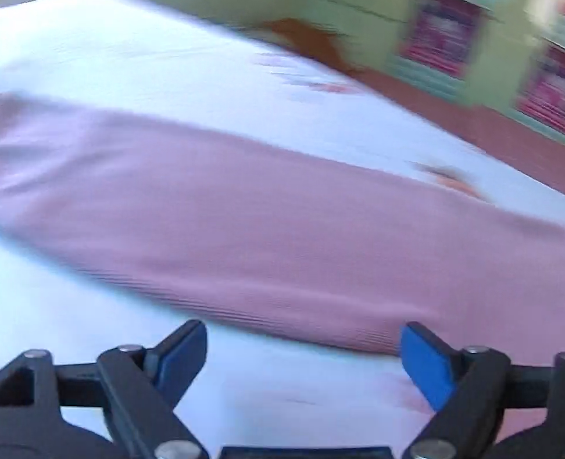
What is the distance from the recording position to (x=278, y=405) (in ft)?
0.52

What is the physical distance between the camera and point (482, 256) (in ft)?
0.89

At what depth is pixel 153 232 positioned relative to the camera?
0.708 ft

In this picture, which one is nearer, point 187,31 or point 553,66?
point 187,31

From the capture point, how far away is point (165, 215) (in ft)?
0.75

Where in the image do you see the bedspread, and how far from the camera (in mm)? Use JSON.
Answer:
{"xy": [28, 65], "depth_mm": 292}

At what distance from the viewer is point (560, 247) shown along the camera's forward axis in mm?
318

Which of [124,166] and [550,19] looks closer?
[124,166]

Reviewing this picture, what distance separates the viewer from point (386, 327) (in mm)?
198

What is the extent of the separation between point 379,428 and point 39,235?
181 millimetres

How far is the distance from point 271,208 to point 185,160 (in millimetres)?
67

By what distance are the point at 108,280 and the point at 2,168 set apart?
11.1cm

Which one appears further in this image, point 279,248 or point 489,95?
point 489,95

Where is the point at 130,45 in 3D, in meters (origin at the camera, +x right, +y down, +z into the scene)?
(-0.150, -0.178, 0.377)

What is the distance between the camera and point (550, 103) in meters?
2.02

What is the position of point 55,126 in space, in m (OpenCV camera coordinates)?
(-0.155, -0.069, 0.260)

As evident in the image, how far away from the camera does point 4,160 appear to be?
22.2cm

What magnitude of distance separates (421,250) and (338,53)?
1472 millimetres
